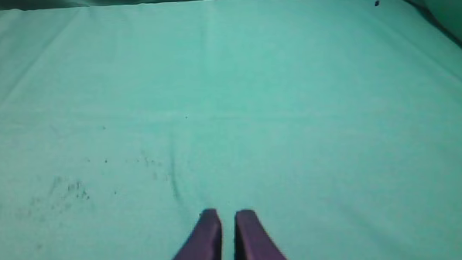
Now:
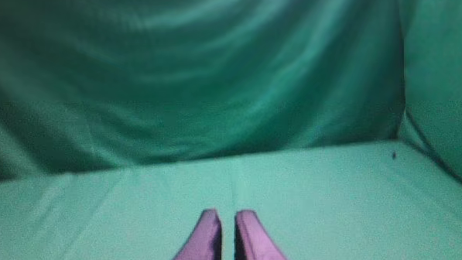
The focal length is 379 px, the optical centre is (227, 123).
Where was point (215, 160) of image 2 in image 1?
[183, 3]
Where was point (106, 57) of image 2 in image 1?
out of view
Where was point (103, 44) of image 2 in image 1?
out of view
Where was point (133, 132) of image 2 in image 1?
out of view
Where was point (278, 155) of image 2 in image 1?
[253, 0]
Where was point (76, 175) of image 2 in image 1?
[24, 11]
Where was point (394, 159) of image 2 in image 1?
[378, 6]
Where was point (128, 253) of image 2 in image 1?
[86, 91]
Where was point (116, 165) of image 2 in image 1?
[70, 3]
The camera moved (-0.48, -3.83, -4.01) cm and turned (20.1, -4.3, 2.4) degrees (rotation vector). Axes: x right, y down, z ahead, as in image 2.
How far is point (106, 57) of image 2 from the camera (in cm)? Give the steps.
Same point in image 1: out of view, so can't triangulate
Depth by eye ~ 72.9 cm
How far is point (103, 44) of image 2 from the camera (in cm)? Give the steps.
Same point in image 1: out of view, so can't triangulate
Depth by eye ~ 71.6 cm
